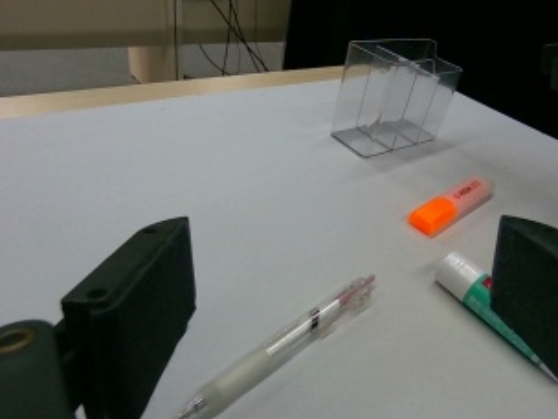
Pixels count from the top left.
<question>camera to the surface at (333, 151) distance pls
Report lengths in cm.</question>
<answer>It's 42.1 cm away.</answer>
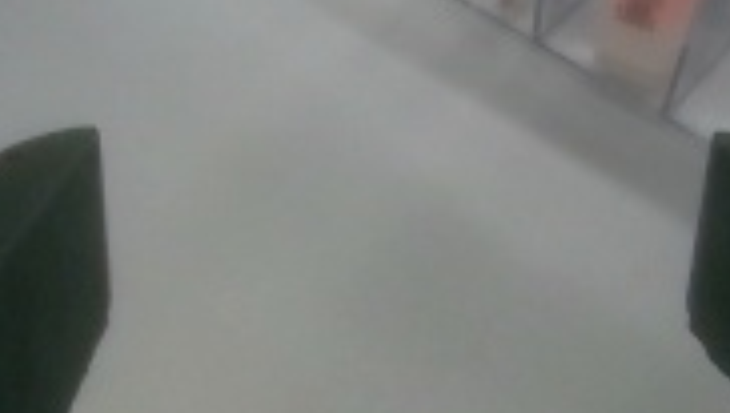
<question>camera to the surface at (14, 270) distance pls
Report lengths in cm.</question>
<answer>It's 5.8 cm away.</answer>
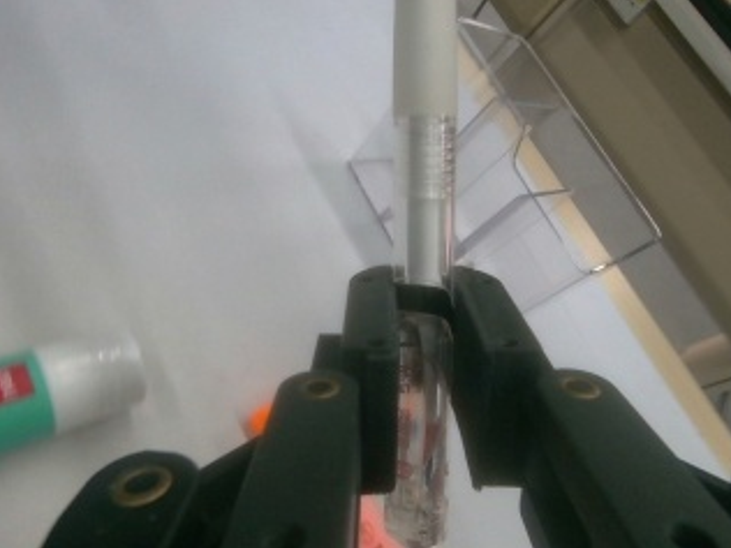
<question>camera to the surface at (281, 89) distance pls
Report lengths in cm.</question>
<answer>It's 29.7 cm away.</answer>
